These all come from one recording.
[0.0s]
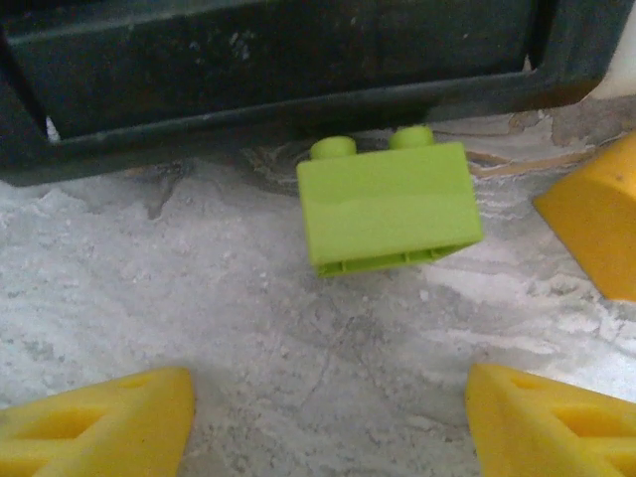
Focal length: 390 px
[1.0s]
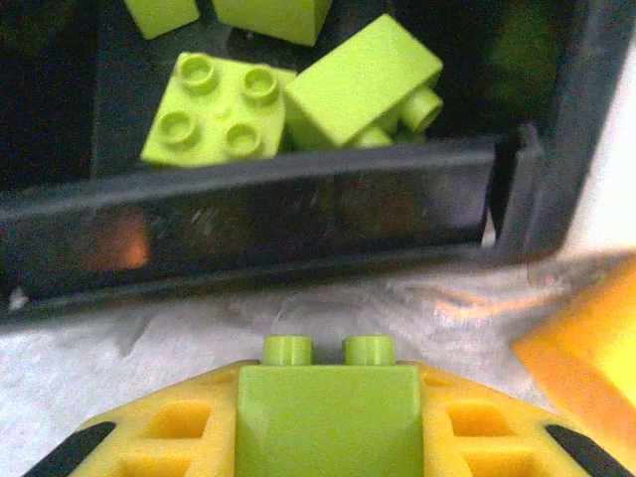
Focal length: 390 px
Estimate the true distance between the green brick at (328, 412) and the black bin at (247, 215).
about 36 mm
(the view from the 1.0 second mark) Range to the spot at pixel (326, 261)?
about 74 mm
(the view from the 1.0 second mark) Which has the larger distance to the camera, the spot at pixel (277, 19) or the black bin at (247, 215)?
the spot at pixel (277, 19)
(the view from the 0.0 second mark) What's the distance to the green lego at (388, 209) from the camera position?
about 70 mm
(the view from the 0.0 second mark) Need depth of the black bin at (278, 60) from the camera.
about 69 mm
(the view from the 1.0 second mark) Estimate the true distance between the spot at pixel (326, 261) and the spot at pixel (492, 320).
about 55 mm
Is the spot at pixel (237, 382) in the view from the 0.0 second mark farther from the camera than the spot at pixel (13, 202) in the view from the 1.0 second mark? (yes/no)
yes
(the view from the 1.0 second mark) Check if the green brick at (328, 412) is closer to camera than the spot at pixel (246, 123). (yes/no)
yes
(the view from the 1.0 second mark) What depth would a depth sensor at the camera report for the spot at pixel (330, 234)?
about 71 mm
